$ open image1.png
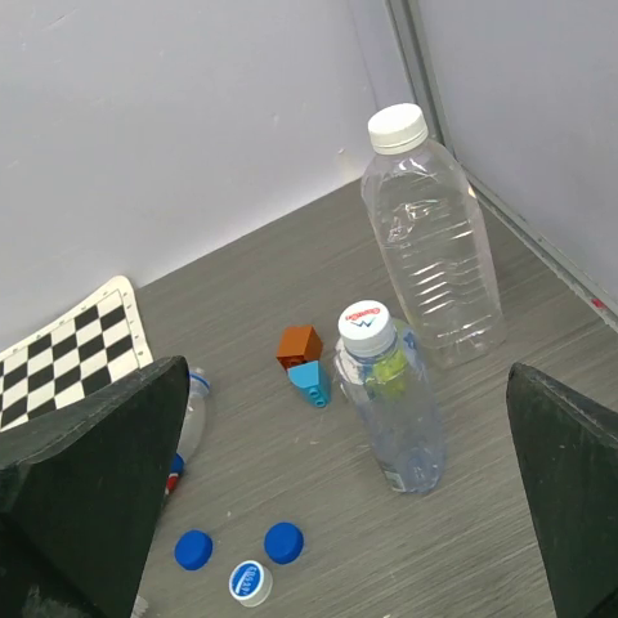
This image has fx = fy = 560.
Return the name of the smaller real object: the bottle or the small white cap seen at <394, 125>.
the small white cap
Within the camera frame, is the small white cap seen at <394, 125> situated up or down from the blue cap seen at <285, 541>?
up
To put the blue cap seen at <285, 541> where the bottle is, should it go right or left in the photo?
right
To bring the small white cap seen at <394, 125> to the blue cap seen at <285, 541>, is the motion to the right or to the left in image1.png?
left
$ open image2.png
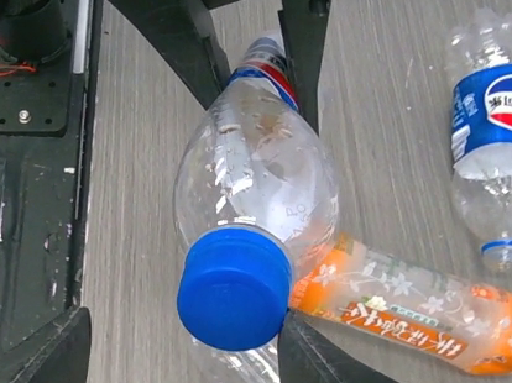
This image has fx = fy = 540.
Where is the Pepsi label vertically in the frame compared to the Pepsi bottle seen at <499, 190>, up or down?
up
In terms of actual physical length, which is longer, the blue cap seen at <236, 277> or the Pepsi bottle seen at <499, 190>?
the Pepsi bottle
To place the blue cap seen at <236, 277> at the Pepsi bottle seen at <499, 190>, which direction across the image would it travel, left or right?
right
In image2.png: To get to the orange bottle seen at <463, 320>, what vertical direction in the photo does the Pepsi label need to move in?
down
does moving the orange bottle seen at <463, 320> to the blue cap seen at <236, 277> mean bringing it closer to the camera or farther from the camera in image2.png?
closer
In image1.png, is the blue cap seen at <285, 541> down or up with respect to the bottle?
down
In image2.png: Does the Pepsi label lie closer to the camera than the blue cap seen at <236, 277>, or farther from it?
farther
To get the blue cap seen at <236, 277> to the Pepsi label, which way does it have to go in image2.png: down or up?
up
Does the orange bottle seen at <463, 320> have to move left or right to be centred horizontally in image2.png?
left
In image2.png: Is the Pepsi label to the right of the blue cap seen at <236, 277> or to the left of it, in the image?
right
